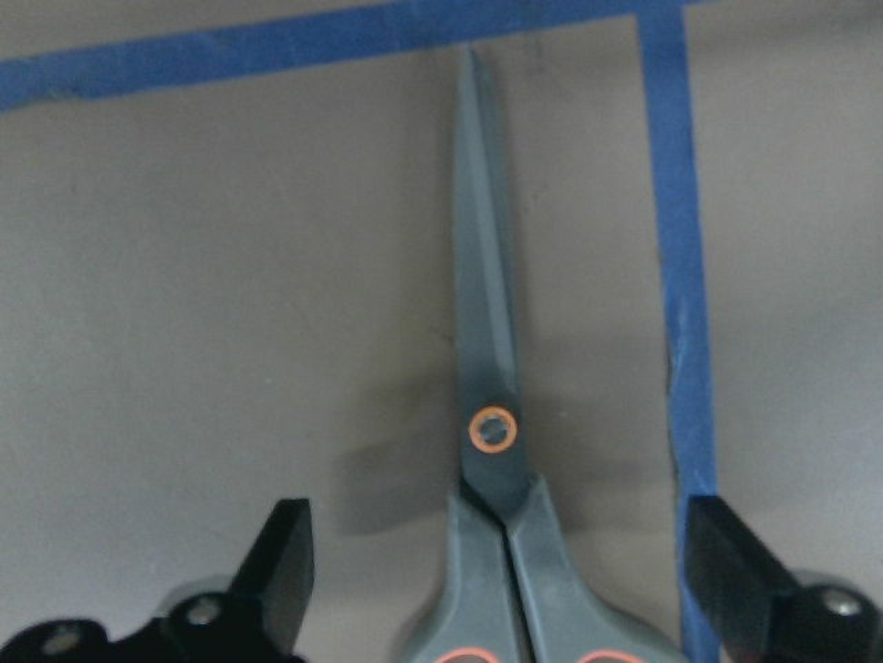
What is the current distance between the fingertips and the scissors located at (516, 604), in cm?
1.1 centimetres.
